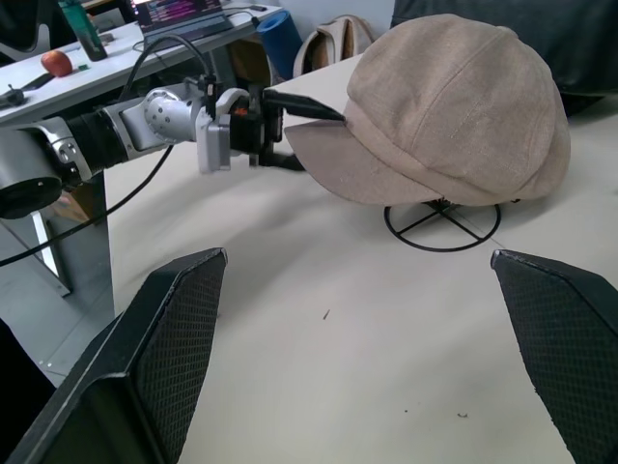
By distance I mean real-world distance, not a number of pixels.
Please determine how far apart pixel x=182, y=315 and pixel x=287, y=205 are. 39.9 cm
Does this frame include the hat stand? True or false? true
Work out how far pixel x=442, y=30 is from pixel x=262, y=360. 32.1 cm
